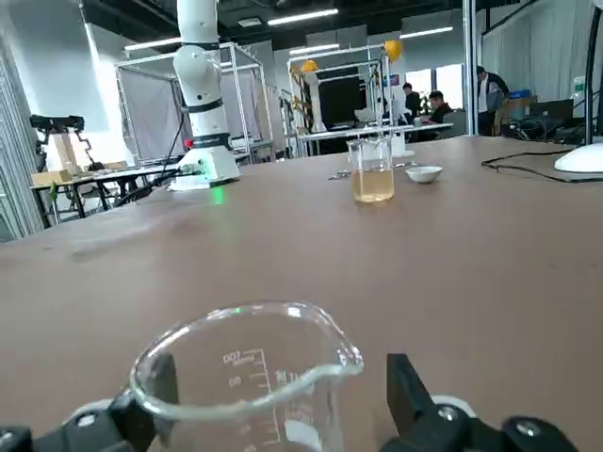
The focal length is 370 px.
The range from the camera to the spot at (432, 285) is 11.3 inches.
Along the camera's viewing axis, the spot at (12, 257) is 22.0 inches out.
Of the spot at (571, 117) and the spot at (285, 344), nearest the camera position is the spot at (285, 344).
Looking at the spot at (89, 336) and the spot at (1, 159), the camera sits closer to the spot at (89, 336).
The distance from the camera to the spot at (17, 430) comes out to 3.9 inches.
